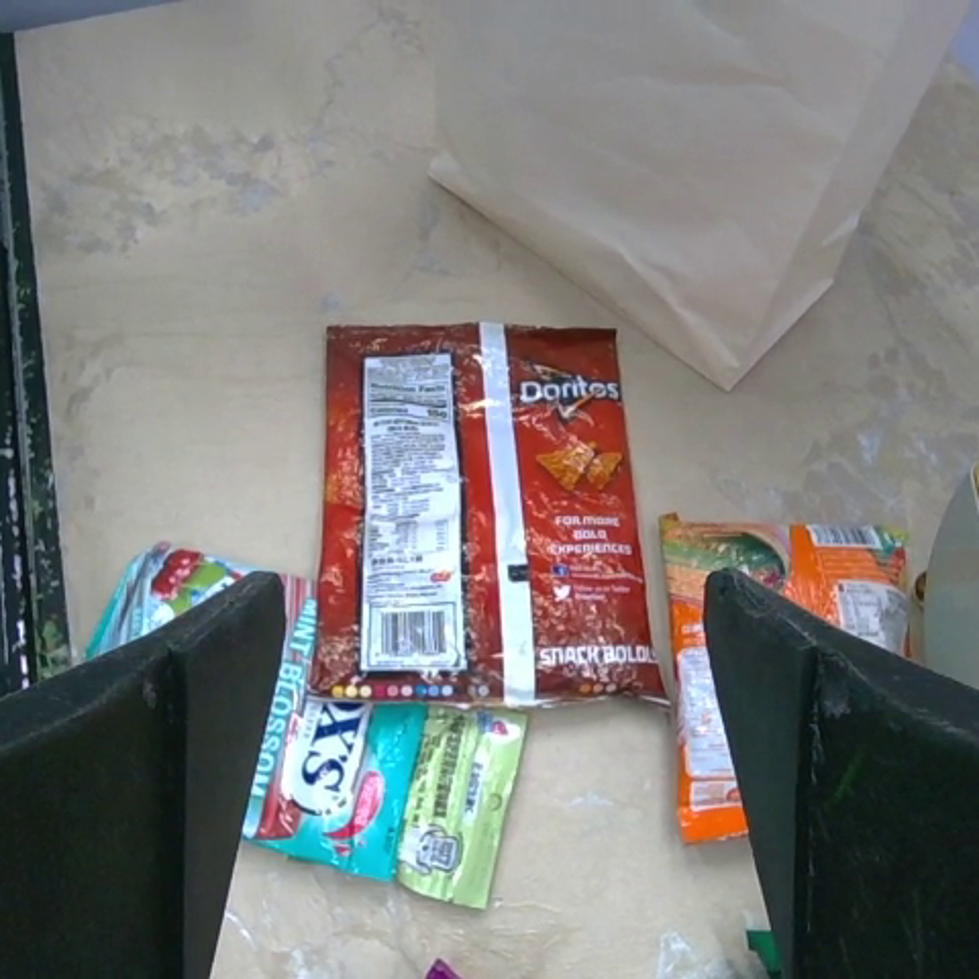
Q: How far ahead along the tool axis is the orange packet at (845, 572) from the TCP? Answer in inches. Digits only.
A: 5.6
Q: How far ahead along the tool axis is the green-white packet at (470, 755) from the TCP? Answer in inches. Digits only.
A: 2.5
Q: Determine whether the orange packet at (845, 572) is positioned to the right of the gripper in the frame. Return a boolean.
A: True
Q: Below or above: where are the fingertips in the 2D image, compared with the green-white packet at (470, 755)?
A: Above
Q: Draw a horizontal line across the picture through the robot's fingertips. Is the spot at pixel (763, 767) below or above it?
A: Below
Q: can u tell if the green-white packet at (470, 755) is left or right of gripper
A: left
